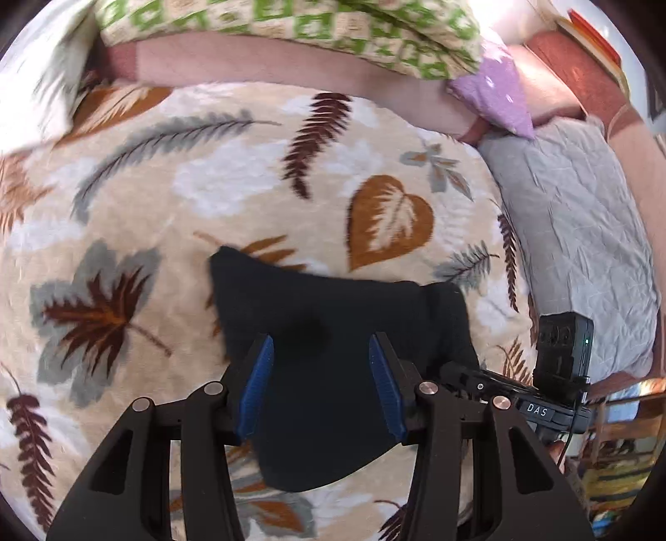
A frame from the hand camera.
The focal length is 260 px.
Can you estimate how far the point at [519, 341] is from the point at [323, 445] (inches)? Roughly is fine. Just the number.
15
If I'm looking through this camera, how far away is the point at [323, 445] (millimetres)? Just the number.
161
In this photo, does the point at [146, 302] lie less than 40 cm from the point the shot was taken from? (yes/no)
Yes.
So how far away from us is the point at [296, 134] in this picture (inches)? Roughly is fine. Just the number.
11
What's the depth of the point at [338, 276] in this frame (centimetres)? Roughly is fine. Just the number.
24
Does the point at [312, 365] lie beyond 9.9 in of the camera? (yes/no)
No.
